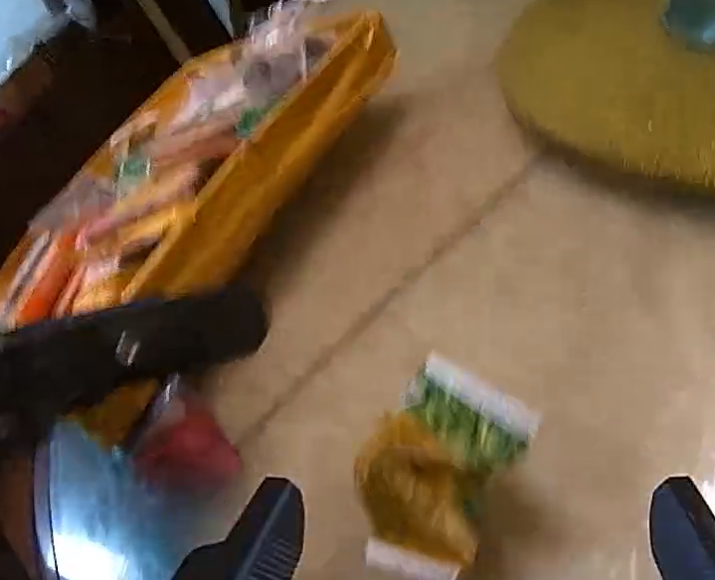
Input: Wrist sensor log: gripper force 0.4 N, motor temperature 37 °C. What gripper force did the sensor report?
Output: The sensor reported a gripper force of 0.4 N.
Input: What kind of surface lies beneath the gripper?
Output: It is a flat tan or beige surface with a dark line running across it.
Input: Tell me whether the spot at (191, 448) is closer to the camera than the green-and-yellow packet at (444, 467). Answer yes or no.
Output: No
Input: For the log: distance between the point at (593, 139) and the point at (615, 260)? Use mm. No need to be exact. Say it as you would aloud.
Output: Sixty-seven millimetres
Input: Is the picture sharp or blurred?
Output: Blurred, as if by motion.
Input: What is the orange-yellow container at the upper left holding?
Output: A jumble of colourful wrapped items is in the orange-yellow container.
